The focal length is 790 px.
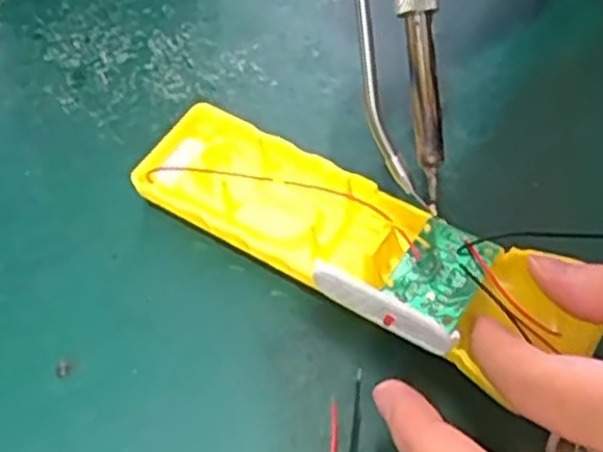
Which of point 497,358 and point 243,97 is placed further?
point 243,97

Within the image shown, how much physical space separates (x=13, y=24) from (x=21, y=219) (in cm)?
9.8

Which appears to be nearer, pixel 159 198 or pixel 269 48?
pixel 159 198

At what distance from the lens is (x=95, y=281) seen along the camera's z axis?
11.03 inches

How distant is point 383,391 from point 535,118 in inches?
5.68

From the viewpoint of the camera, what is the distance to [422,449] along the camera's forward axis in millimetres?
205

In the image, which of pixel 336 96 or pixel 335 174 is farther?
pixel 336 96

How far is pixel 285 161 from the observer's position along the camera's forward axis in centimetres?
28.5

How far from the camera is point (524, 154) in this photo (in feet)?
0.981

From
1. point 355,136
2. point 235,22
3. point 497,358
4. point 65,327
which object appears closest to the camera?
point 497,358

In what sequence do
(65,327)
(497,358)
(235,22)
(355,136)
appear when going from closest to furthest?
(497,358), (65,327), (355,136), (235,22)

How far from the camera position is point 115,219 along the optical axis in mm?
291

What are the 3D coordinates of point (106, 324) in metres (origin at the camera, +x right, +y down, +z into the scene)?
(-0.067, 0.034, 0.273)

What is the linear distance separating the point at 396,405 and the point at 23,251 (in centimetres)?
15.2

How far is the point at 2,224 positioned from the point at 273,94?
11.5 centimetres

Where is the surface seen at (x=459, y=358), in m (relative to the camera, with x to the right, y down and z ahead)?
(0.048, 0.040, 0.236)

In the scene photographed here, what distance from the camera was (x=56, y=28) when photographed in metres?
0.340

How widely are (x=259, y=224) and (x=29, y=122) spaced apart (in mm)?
109

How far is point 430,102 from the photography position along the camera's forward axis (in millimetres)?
231

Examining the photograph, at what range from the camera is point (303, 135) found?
0.312 metres

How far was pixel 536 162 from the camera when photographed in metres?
0.296

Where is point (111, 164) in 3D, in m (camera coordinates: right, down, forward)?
(-0.072, -0.024, 0.304)
